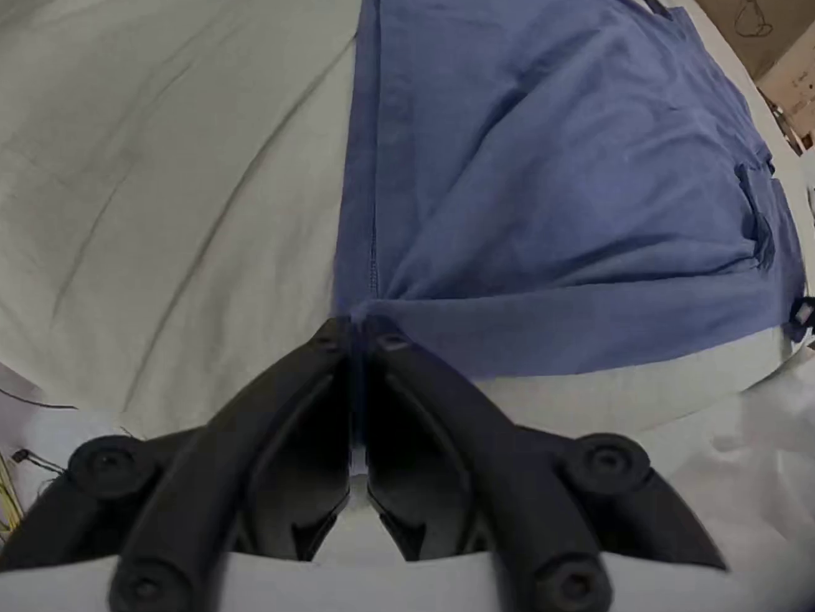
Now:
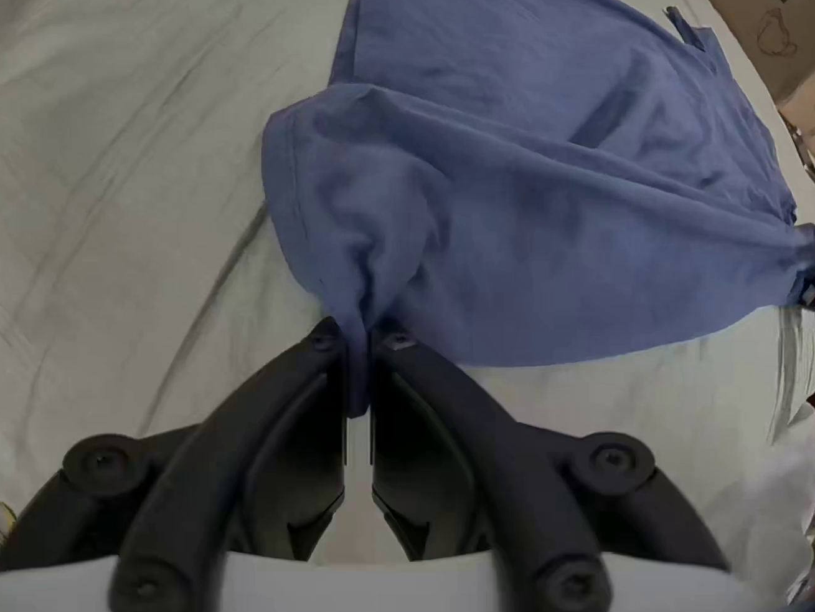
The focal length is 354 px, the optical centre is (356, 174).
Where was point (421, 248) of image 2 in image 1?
[439, 114]
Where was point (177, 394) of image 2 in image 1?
[243, 219]
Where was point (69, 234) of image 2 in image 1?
[148, 107]
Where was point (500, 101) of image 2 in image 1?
[490, 31]
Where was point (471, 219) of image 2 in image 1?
[474, 101]
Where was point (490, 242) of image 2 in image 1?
[490, 117]
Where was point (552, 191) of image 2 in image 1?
[535, 87]
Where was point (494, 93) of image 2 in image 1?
[485, 26]
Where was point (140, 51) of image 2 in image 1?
out of view
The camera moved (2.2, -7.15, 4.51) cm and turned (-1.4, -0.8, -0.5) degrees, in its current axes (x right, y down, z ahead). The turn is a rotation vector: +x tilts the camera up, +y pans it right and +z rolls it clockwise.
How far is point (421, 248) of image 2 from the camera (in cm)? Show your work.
Match in image 1: (439, 114)
Lens distortion: small
Without the rotation = (439, 114) rotated by (1.4, 0.8, 0.5) degrees = (445, 106)
Shift in y = 106 - 248 = -142 px
Pixels from centre = 106 - 174 = -68 px
Depth = (focal length * move down - pixels from centre * move ahead) / shift = (354 * (-7.15) - (-68) * 4.51) / (-142) = (-2531.1 - (-306.68)) / (-142) = -2224.42 / (-142) = 15.7 cm
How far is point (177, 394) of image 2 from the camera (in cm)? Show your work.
Match in image 1: (243, 219)
Lens distortion: too large to triangulate
Depth by eye ~ 11.3 cm
